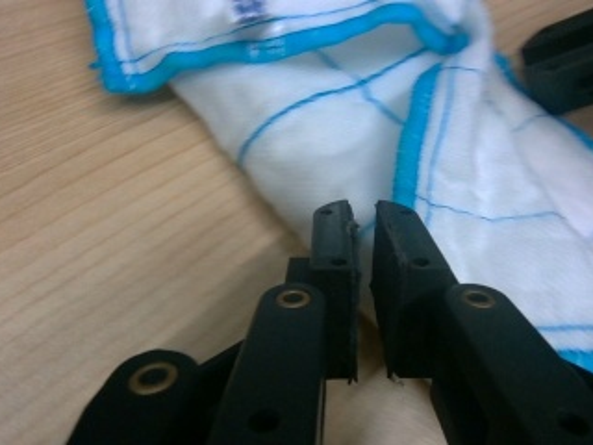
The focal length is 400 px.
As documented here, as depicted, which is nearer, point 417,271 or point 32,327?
point 417,271

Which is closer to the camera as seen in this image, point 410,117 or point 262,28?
point 410,117

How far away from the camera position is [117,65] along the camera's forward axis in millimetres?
137

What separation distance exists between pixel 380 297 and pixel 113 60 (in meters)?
0.117

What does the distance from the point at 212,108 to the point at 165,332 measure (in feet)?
0.241

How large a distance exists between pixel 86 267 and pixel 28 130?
0.055 metres

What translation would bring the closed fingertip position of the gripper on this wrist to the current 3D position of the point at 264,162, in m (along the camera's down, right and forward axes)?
(-0.025, -0.028, 0.014)

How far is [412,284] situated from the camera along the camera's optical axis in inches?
2.91

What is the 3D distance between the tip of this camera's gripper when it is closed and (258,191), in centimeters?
4.1

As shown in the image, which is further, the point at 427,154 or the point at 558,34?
the point at 558,34

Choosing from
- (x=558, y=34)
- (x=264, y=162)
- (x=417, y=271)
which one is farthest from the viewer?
(x=558, y=34)

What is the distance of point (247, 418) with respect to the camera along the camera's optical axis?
0.049 meters

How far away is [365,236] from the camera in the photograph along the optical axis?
0.100 metres

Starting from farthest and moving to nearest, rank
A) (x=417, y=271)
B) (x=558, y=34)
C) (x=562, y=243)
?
(x=558, y=34)
(x=562, y=243)
(x=417, y=271)

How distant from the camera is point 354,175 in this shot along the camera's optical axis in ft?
0.350

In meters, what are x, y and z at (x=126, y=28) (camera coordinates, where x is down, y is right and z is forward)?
(-0.065, -0.056, 0.137)

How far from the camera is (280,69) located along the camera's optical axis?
0.136 m

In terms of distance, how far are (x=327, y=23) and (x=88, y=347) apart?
12.2cm

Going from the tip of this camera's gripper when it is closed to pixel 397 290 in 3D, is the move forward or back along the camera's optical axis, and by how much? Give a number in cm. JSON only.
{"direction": "back", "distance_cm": 3.5}

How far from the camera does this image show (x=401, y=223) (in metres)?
0.088

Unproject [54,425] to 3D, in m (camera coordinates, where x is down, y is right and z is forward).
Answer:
(0.048, -0.057, 0.098)

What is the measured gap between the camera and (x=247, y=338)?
0.062 metres

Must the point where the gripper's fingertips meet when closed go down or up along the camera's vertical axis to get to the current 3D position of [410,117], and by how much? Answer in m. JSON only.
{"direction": "up", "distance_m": 0.036}

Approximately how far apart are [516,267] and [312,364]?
6.5cm

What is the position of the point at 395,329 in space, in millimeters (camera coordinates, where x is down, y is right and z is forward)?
(21, 19, 77)

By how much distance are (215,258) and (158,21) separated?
0.265ft

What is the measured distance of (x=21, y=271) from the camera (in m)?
0.115
